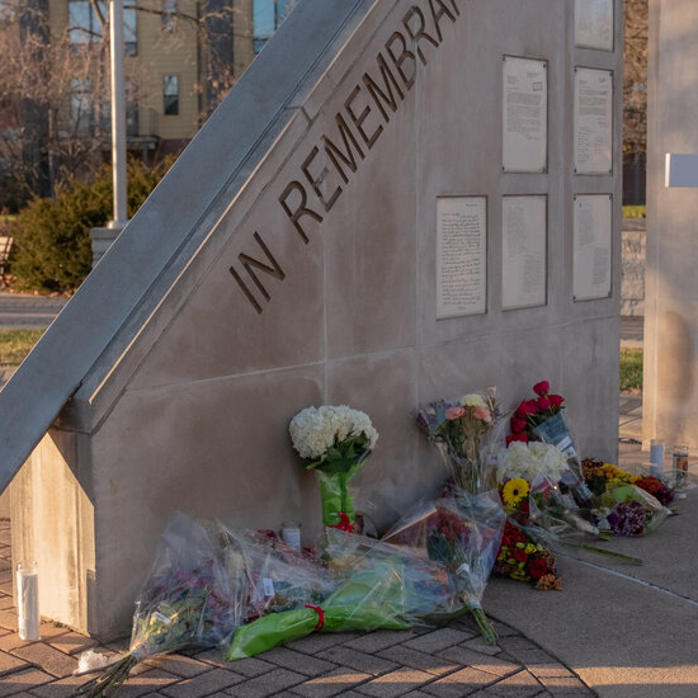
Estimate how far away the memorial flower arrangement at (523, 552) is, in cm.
539.5
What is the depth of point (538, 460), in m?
6.160
